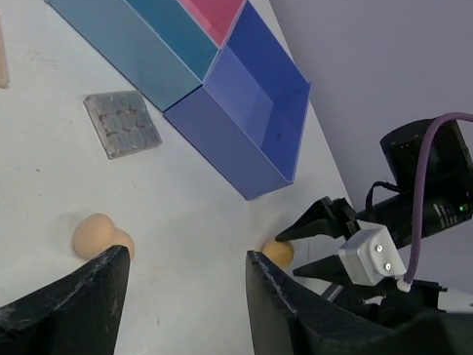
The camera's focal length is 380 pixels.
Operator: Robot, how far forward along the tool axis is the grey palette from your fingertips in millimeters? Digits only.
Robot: 239
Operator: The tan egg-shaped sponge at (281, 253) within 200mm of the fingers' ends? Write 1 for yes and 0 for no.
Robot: 0
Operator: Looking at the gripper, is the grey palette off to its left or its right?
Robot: left
